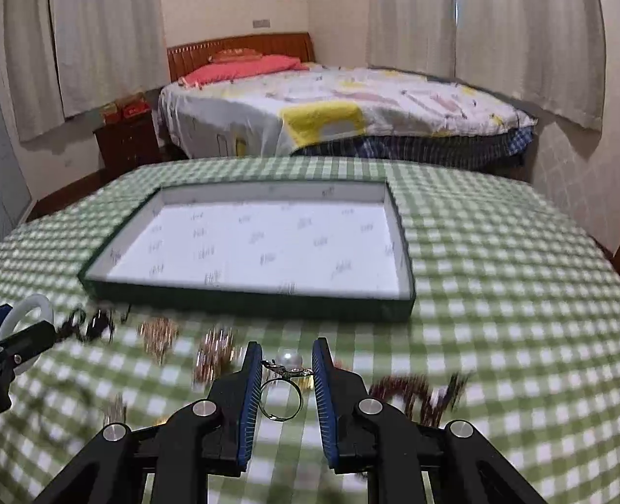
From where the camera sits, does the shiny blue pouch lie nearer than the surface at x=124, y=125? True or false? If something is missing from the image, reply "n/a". n/a
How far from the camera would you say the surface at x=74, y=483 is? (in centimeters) The camera sees the surface at x=74, y=483 at a depth of 3.4 centimeters.
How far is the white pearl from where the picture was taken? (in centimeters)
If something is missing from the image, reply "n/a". The distance between the lens and the white pearl is 12.8 centimeters.
